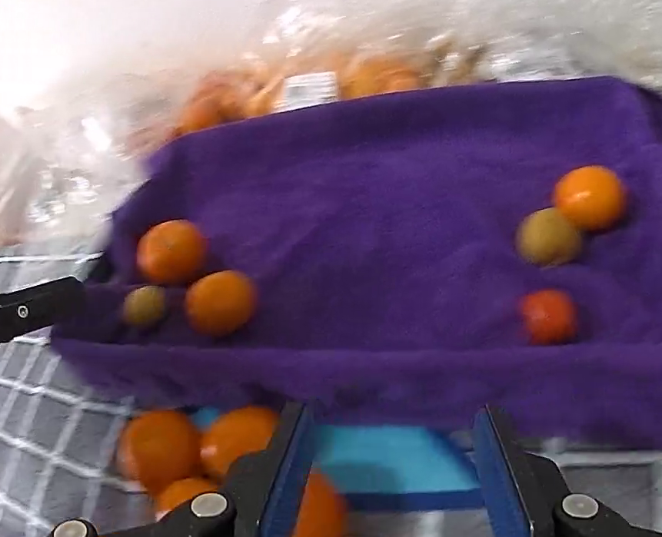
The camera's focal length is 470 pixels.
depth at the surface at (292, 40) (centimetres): 38.9
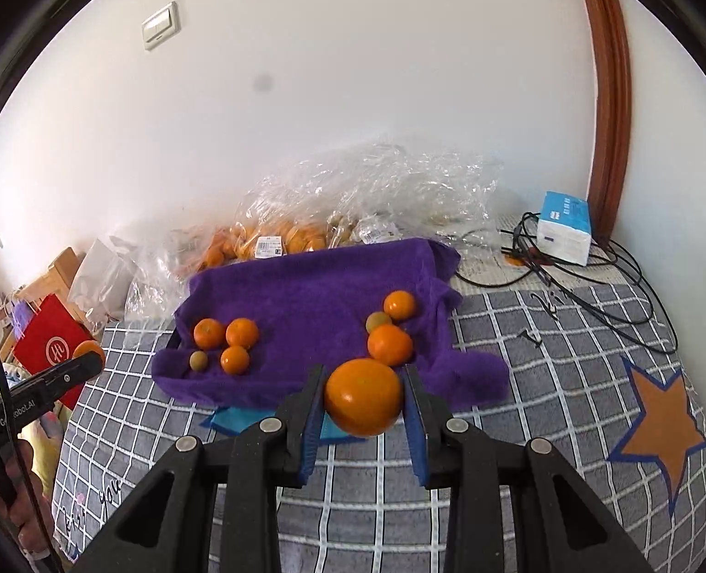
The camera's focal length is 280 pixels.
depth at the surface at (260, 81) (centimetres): 37.1
